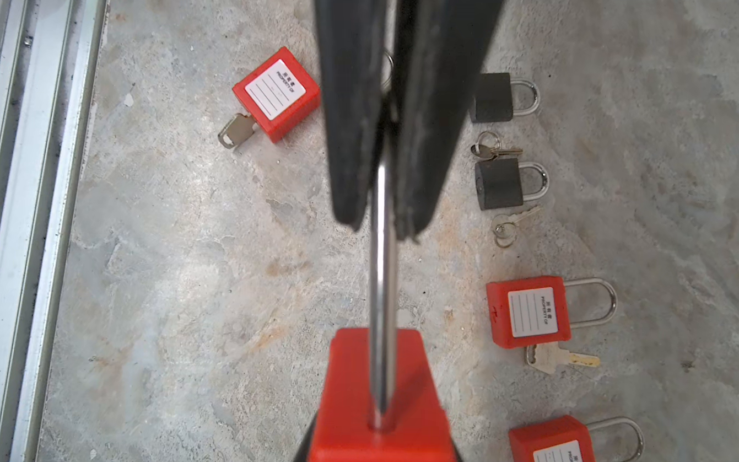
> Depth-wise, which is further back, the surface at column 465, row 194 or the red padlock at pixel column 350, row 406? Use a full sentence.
Of the two, the surface at column 465, row 194 and the red padlock at pixel column 350, row 406, the farther is the surface at column 465, row 194.
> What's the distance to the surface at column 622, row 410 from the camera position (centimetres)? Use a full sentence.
By my estimate, the surface at column 622, row 410 is 26.5 cm from the camera.
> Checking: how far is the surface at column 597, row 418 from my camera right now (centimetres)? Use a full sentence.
By my estimate, the surface at column 597, row 418 is 26.3 cm from the camera.
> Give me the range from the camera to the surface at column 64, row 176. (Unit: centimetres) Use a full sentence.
The depth of the surface at column 64, row 176 is 24.9 cm.
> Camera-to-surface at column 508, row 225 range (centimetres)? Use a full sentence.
In this image, the depth of the surface at column 508, row 225 is roughly 26.6 cm.
